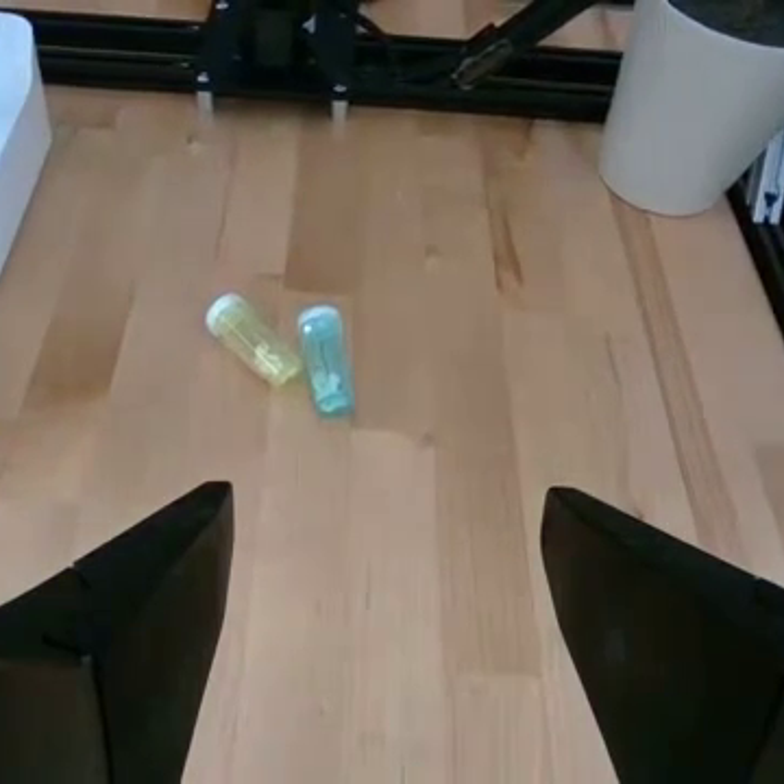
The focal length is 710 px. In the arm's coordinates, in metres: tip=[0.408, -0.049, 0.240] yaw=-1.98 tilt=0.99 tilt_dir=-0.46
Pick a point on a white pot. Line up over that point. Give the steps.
White pot: at (724, 99)
Going straight down, the gripper lands at: (315, 780)
Error right in the picture ≈ 0.245 m
Error up in the picture ≈ 0.357 m
Picture right, in the arm's axes = (cos(yaw), sin(yaw)) = (cos(-1.98), sin(-1.98)) = (-0.398, -0.917)
Picture up, in the arm's axes = (-sin(yaw), cos(yaw)) = (0.917, -0.398)
Move = error right × picture right + error up × picture up = 0.245 × (-0.398, -0.917) + 0.357 × (0.917, -0.398) = (0.230, -0.367) m
Target = tip + move = (0.408, -0.049) + (0.230, -0.367) = (0.638, -0.416) m
Length of the move = √(0.230² + (-0.367)²) = 0.433 m
Lined up to begin with (within 0.02 m)? 0.433 ≥ 0.02, so no
